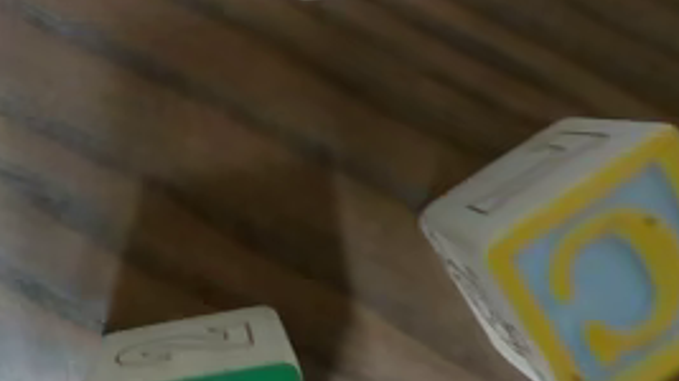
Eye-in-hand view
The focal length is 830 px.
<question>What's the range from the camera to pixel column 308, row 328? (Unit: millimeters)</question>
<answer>136</answer>
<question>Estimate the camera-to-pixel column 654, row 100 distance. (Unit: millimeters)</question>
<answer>142</answer>
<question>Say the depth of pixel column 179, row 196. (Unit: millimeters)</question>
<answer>130</answer>
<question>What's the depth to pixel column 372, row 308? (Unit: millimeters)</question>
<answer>137</answer>
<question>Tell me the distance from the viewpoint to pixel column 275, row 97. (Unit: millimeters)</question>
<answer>131</answer>
